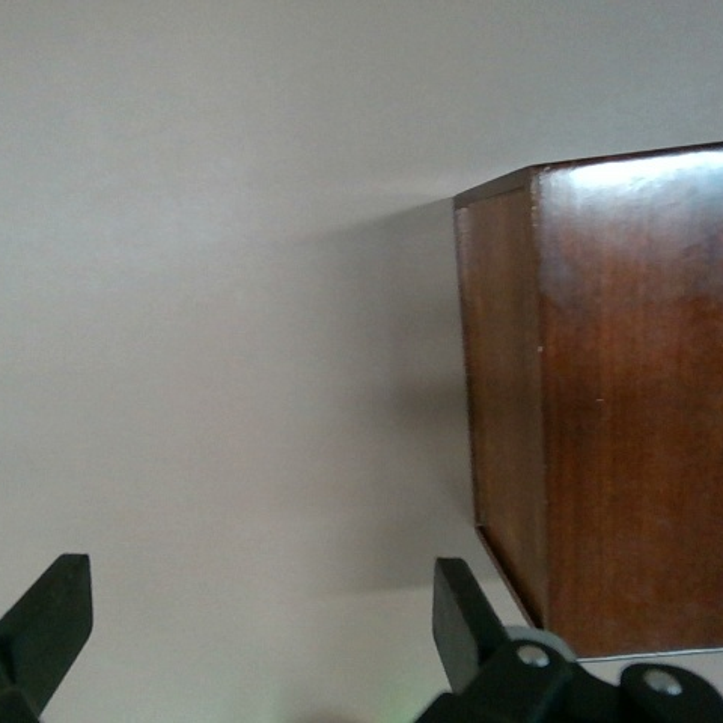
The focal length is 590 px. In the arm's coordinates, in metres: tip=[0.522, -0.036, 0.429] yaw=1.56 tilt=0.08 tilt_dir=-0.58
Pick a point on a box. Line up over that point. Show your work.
Box: at (627, 407)
Where the gripper would land: (307, 362)
Offset right in the image ~ 0.213 m
Offset up in the image ~ -0.002 m
Image right, in the arm's axes = (cos(yaw), sin(yaw)) = (cos(1.56), sin(1.56)) = (0.011, 1.000)
Image up, in the arm's axes = (-sin(yaw), cos(yaw)) = (-1.000, 0.011)
Move = offset right * image right + offset up * image up = 0.213 * (0.011, 1.000) + (-0.002) * (-1.000, 0.011) = (0.004, 0.213) m
New position = tip + move = (0.522, -0.036) + (0.004, 0.213) = (0.526, 0.177) m
Distance to move = sqrt(0.004**2 + 0.213**2) = 0.213 m
Lined up already (within 0.02 m)? 0.213 >= 0.02, so no
